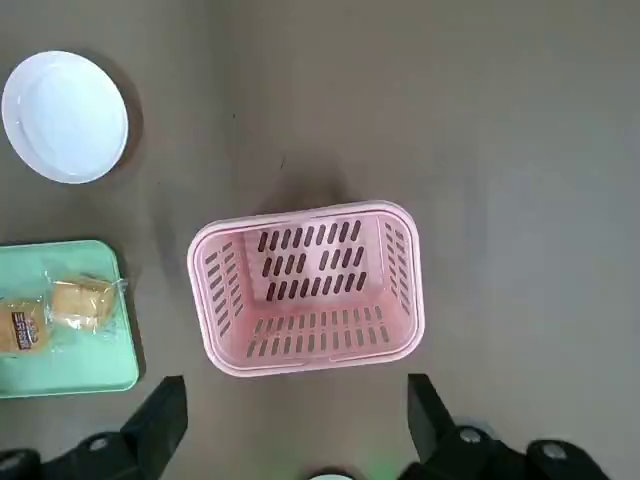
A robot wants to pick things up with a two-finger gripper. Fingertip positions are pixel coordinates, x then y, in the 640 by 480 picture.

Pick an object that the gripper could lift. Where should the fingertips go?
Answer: [[302, 225], [303, 201]]

